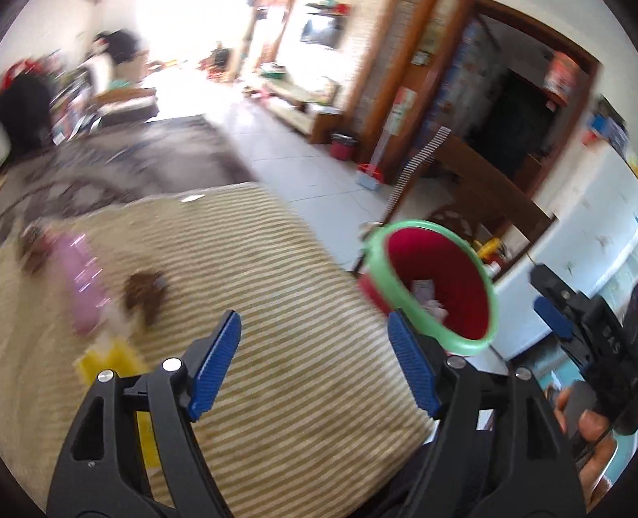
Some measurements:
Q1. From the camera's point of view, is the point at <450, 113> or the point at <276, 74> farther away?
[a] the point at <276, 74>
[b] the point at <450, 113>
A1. [a] the point at <276, 74>

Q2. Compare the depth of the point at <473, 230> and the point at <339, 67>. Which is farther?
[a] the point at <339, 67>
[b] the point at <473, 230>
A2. [a] the point at <339, 67>

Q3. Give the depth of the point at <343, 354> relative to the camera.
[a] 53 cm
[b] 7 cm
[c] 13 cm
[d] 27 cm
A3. [d] 27 cm

